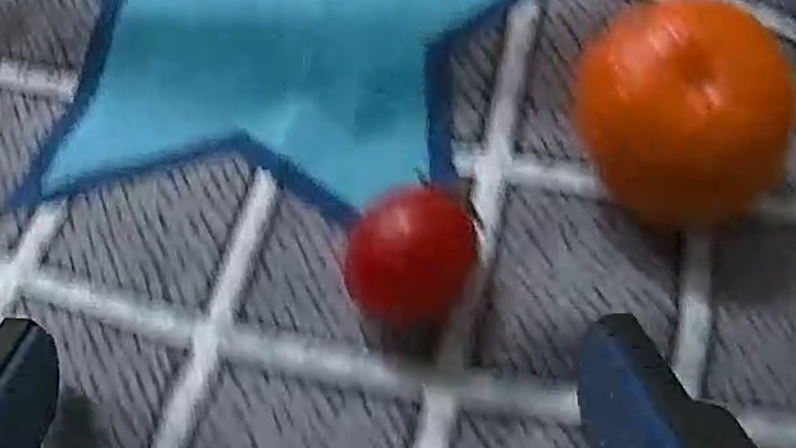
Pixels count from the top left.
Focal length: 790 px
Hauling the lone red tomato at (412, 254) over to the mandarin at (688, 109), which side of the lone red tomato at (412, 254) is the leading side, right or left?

Right.

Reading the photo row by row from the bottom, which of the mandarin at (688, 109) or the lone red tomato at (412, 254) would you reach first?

The lone red tomato.

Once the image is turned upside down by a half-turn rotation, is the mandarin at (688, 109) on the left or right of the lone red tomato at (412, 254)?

Left.

